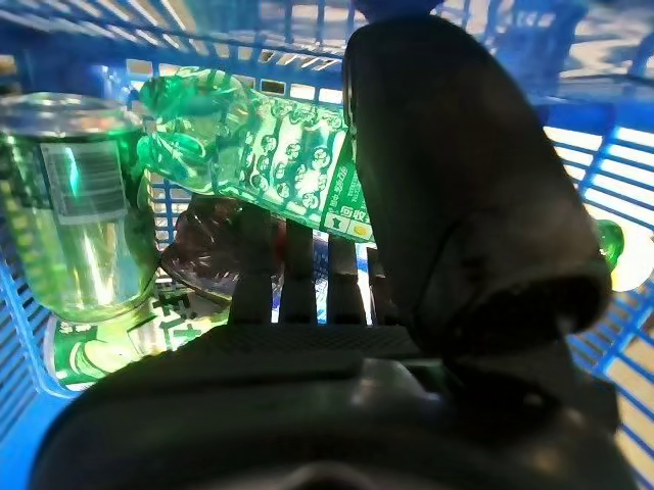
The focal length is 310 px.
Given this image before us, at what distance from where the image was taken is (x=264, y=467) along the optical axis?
0.042 m

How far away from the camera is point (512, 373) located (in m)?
0.048

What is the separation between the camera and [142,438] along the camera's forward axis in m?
0.044

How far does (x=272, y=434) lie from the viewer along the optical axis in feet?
0.144

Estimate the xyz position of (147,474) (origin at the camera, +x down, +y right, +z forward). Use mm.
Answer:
(32, -24, 41)

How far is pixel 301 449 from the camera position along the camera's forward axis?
0.043 meters

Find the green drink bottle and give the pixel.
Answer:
(276, 153)

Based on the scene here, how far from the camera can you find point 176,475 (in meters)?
0.041

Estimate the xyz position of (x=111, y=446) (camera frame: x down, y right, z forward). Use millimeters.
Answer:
(30, -30, 43)

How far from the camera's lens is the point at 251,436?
0.044 metres

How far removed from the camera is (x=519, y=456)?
0.041 metres
